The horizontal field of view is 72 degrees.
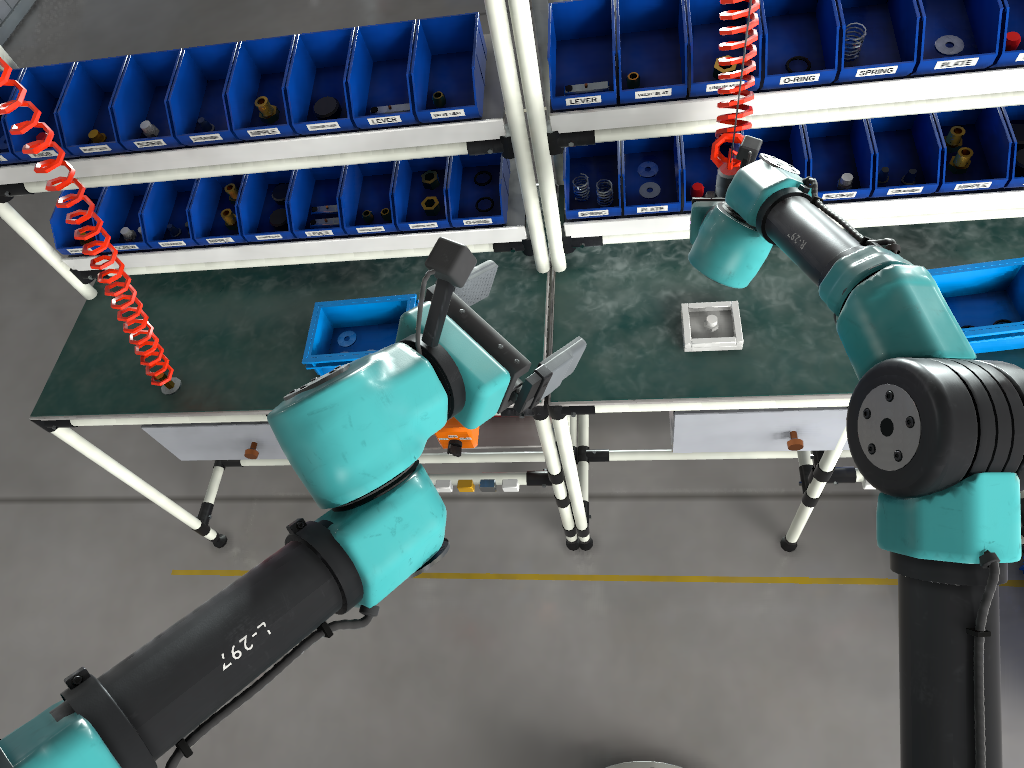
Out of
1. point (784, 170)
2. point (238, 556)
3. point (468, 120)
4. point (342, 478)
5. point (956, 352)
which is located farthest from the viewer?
point (238, 556)

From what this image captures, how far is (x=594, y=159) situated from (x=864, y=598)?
3.924 ft

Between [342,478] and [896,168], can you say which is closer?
[342,478]

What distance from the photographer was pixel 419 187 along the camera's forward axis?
1.399 m

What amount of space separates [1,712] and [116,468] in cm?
84.0

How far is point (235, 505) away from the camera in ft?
6.837

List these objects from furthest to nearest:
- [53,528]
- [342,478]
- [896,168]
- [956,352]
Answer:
[53,528]
[896,168]
[956,352]
[342,478]

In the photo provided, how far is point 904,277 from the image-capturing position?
0.591m

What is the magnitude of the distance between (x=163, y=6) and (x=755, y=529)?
13.117ft

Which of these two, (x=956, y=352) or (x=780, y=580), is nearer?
(x=956, y=352)

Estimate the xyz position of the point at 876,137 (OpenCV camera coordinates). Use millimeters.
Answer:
(653, -441, 1270)

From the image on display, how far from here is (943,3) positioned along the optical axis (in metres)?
1.062

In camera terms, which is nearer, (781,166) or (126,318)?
(781,166)

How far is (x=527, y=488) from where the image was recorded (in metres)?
1.964

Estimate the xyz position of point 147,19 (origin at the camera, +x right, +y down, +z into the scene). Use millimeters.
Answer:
(-1933, -1933, 3762)

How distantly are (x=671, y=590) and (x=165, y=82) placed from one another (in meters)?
1.541

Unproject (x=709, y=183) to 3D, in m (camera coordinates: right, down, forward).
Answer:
(0.358, -0.364, 1.286)

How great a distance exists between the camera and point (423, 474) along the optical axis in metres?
0.492

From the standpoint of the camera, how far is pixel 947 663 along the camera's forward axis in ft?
1.727

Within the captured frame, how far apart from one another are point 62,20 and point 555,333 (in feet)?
13.512

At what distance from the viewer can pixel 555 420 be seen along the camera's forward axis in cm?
128.2

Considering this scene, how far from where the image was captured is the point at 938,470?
1.670 feet

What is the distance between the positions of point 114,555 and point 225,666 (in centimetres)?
197.2
